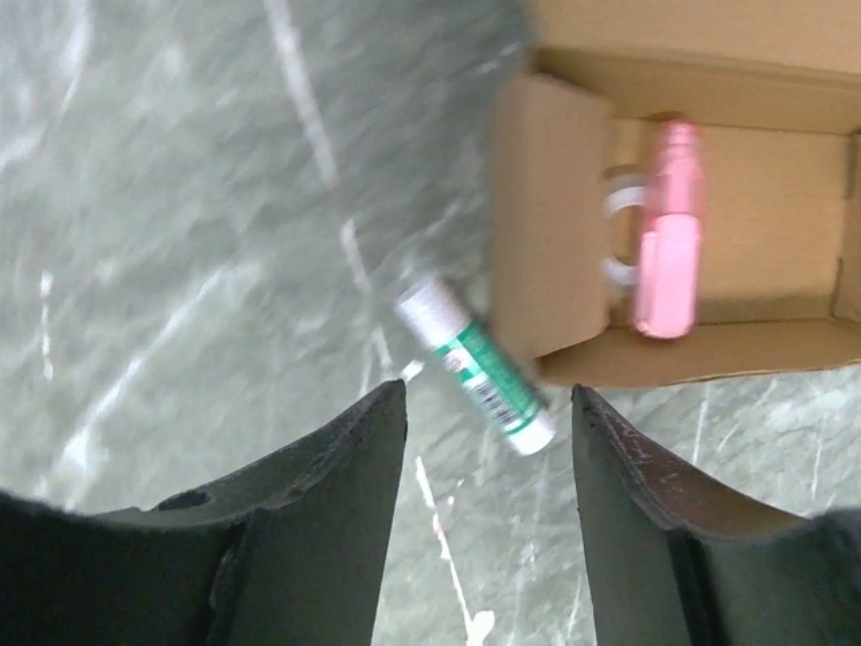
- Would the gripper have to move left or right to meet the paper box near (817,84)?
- Right
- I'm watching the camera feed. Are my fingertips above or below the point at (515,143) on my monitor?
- Below
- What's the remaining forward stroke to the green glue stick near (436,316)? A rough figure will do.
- 6 centimeters
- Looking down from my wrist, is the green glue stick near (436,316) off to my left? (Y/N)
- Y
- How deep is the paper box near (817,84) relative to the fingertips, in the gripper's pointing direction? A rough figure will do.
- 13 centimeters
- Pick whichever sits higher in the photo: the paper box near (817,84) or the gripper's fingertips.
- The paper box near (817,84)
